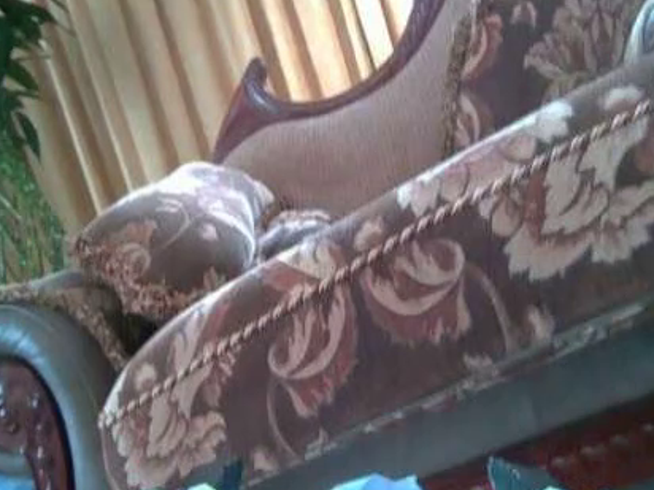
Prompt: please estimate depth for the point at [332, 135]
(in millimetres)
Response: 1586 mm

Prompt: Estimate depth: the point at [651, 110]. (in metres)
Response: 0.592 m

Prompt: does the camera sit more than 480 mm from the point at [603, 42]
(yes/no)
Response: Yes

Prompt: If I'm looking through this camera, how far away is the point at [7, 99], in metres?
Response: 1.877 m

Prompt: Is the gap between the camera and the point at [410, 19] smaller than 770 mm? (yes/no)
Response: No

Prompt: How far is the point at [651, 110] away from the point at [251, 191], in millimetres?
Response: 1029 mm

